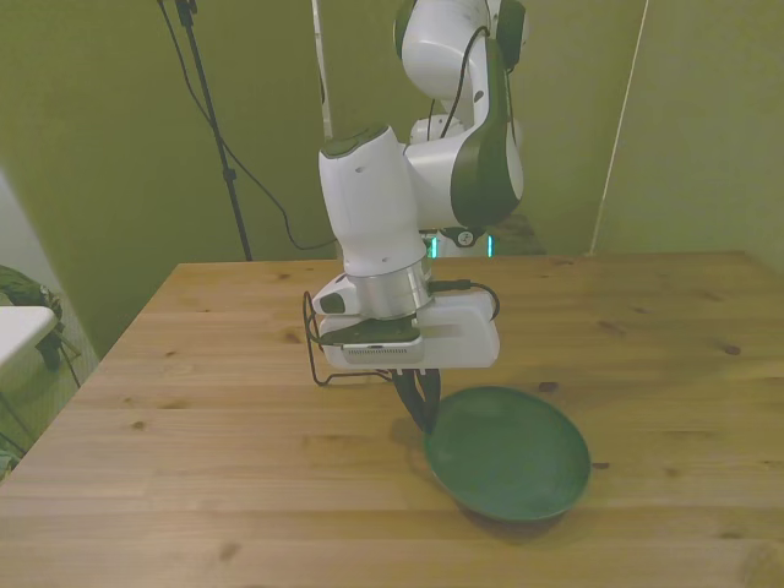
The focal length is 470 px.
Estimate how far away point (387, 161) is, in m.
0.42
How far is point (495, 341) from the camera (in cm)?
48.7
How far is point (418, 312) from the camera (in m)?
0.48
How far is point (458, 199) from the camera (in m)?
0.47
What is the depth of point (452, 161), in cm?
46.5
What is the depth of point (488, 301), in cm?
46.8
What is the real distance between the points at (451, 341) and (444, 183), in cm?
15.9
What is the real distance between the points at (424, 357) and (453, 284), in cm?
8.8
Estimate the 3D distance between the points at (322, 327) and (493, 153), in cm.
25.6
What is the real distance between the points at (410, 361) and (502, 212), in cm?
18.4
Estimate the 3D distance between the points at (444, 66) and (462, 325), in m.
0.33
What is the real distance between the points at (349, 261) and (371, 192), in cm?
7.6
